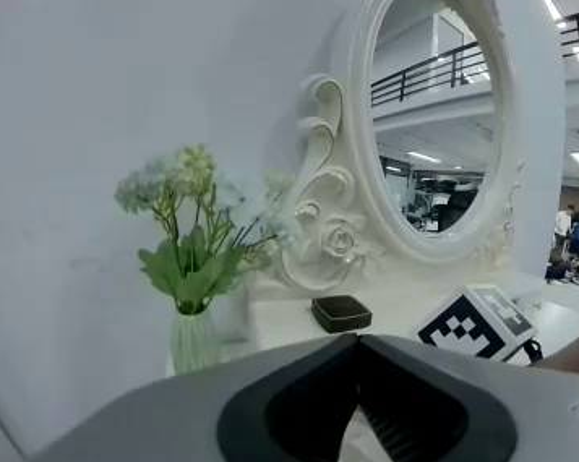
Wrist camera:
Question: In this picture, how far from the camera is point (148, 188), in millimetres? Leave out the unit.
Answer: 222

Question: In this picture, how far from the camera is point (568, 266), in millimetres? Leave out the unit.
Answer: 3302

Question: In this picture, how far from the camera is point (291, 240), in millimetres? Leave out the unit.
Answer: 271

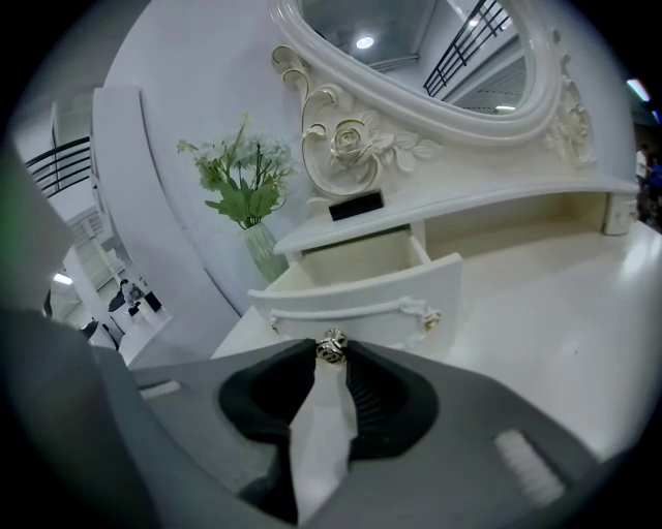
Question: In this picture, how far from the camera is the metal knob at (332, 349), in millimetres? Leave out the unit.
Answer: 99

Question: In this picture, how far from the camera is point (295, 187), in millimetres? Leave out the unit.
Answer: 272

Question: In this picture, how far from the camera is the small black box at (356, 206), in millimetres? Leave out the unit.
Answer: 177

